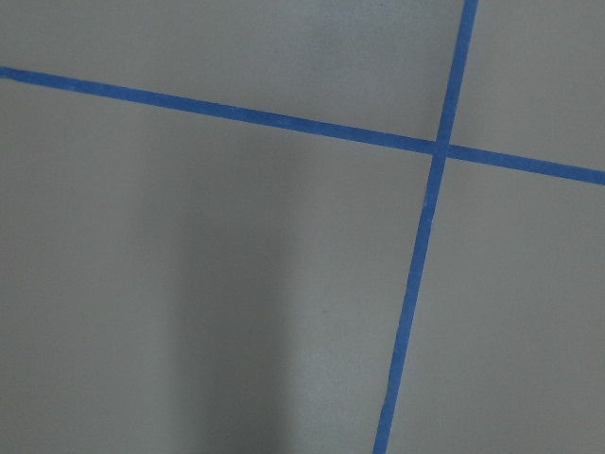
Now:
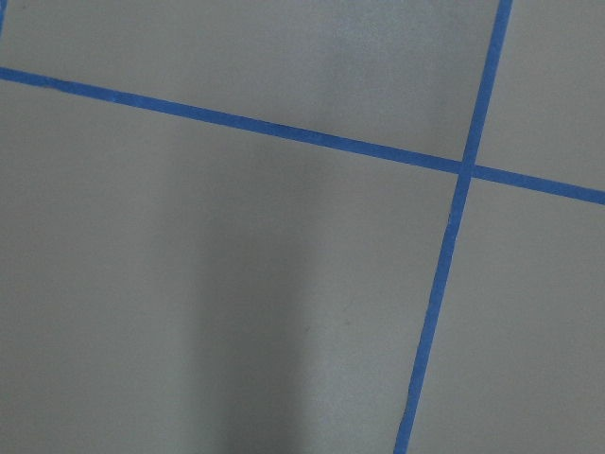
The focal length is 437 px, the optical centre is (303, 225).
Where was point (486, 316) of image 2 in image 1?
[465, 298]
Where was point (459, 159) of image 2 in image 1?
[434, 139]
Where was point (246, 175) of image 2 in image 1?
[215, 163]
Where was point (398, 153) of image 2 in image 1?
[371, 135]
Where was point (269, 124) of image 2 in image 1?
[237, 109]
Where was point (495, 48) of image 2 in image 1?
[467, 23]
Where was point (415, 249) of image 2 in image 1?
[391, 233]
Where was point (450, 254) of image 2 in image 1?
[427, 237]
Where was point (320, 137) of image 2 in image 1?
[290, 121]
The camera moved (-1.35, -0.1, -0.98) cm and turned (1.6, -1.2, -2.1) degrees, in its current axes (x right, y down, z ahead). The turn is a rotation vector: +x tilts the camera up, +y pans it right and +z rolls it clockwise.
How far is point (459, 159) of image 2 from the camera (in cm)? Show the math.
In image 1: (434, 139)
Lens distortion: small
Without the rotation = (434, 139) rotated by (-1.6, 1.2, 2.1) degrees = (446, 156)
Parallax in x = 446 - 459 = -13 px
Pixels from centre = 446 - 303 = 143 px
Depth = (focal length × move right - pixels from centre × move ahead) / parallax = (437 × (-1.35) - 143 × (-0.98)) / (-13) = (-589.95 - (-140.14)) / (-13) = -449.81 / (-13) = 34.6 cm
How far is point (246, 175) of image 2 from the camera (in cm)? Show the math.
In image 1: (215, 163)
Lens distortion: small
Without the rotation = (215, 163) rotated by (-1.6, 1.2, 2.1) degrees = (227, 173)
Parallax in x = 227 - 246 = -19 px
Pixels from centre = 227 - 303 = -76 px
Depth = (focal length × move right - pixels from centre × move ahead) / parallax = (437 × (-1.35) - (-76) × (-0.98)) / (-19) = (-589.95 - 74.48) / (-19) = -664.43 / (-19) = 35.0 cm
